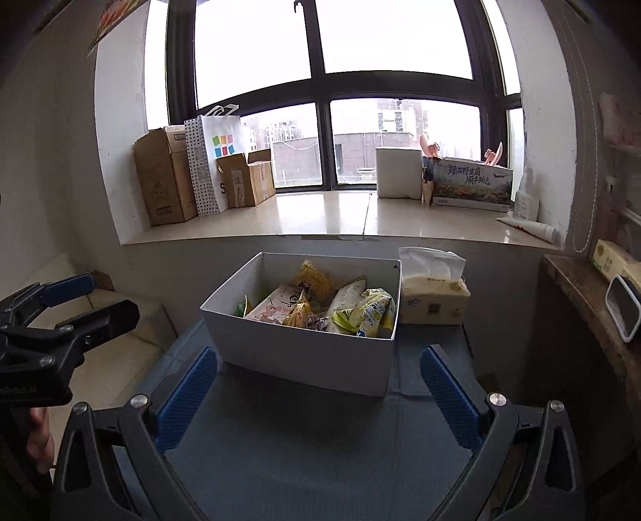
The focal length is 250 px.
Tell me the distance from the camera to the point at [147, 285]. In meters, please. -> Its depth is about 0.810 meters.
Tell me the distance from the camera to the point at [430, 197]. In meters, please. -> Its depth is about 0.676 meters.
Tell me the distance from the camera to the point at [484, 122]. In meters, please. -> Its depth is about 0.690 meters.
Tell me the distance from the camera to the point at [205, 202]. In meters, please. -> Its depth is about 0.862 meters.
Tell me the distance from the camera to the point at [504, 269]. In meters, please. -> Its depth is about 0.461 meters.
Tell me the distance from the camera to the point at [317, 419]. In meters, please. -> Its depth is about 0.301 meters.
